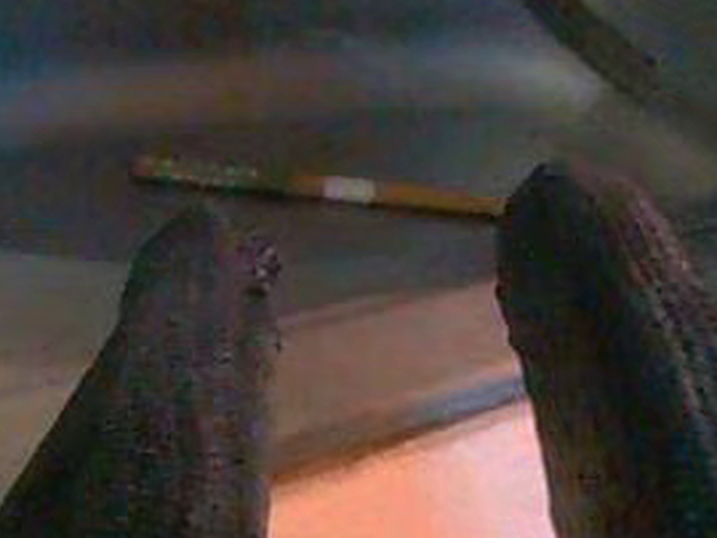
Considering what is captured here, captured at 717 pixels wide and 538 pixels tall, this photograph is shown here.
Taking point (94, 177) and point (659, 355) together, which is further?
point (94, 177)

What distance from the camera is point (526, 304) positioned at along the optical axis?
9.2 centimetres

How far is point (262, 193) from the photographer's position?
48.4 centimetres

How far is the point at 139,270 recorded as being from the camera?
0.311 ft

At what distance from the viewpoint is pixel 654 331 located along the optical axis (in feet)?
0.247

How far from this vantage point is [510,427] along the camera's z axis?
133mm

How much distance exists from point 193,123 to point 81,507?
1.476ft

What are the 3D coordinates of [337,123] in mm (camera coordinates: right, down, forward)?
(-12, -71, 530)

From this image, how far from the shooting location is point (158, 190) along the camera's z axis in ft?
1.518

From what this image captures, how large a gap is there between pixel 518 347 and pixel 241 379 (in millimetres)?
27

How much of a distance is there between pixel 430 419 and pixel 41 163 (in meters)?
0.359

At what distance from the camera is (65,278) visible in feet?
0.482

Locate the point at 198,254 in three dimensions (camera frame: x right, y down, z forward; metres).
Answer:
(-0.014, -0.001, 0.093)

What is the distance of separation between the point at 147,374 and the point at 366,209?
1.363 feet

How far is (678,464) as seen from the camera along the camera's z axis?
0.068 m

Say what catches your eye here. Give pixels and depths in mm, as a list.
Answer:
- chopstick (313, 190): 488 mm

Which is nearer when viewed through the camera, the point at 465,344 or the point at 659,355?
the point at 659,355
